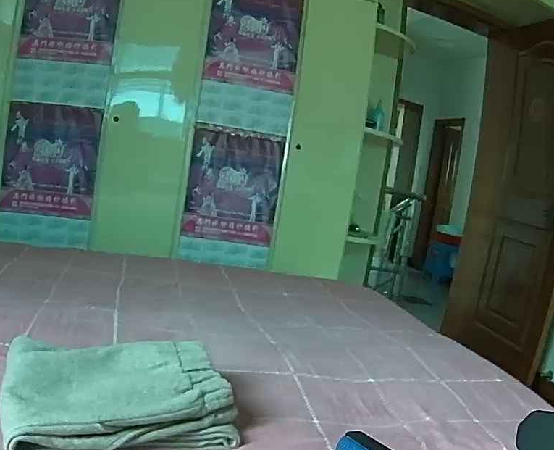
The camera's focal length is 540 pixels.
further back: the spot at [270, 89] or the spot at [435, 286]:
the spot at [435, 286]
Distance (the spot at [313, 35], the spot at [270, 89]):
32 centimeters
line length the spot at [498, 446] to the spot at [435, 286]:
491 centimeters
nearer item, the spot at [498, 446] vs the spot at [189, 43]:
the spot at [498, 446]
